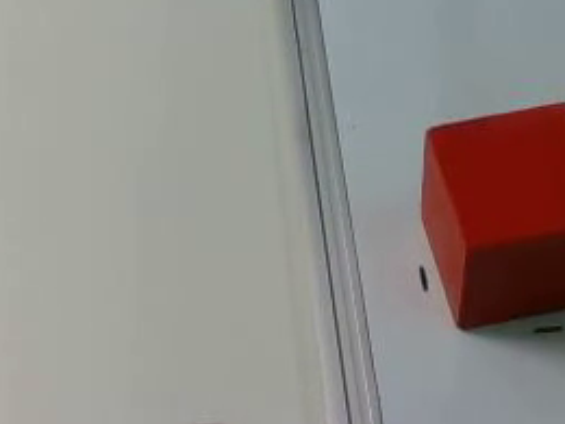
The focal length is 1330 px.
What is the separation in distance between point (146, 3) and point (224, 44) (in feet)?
0.136

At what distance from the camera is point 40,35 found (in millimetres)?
534

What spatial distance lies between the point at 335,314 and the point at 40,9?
0.630ft

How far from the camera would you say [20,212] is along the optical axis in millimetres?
478

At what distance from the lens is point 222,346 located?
0.441 meters

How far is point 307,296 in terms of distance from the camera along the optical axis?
0.452 m

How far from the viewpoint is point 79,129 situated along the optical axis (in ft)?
1.647

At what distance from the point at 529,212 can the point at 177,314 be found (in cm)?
12.4

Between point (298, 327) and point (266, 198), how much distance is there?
0.056 meters

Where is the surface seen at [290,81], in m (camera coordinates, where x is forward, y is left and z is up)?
(0.512, -0.003, 0.050)

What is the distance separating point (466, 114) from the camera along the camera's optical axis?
498 millimetres

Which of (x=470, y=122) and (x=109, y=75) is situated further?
(x=109, y=75)

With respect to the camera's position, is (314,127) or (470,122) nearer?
(470,122)

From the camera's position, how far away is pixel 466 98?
0.502m

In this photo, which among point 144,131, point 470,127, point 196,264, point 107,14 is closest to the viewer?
point 470,127

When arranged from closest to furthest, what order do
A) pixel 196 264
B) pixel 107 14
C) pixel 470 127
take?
pixel 470 127
pixel 196 264
pixel 107 14

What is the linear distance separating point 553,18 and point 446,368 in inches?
6.70

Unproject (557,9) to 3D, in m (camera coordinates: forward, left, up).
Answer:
(0.532, -0.111, 0.081)

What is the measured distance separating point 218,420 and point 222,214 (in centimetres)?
8.2

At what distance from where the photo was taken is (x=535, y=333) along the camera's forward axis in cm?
43.6

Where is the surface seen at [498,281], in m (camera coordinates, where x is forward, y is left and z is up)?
(0.415, -0.067, -0.022)

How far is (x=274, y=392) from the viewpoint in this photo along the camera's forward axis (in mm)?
430

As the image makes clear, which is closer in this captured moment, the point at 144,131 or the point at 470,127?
the point at 470,127
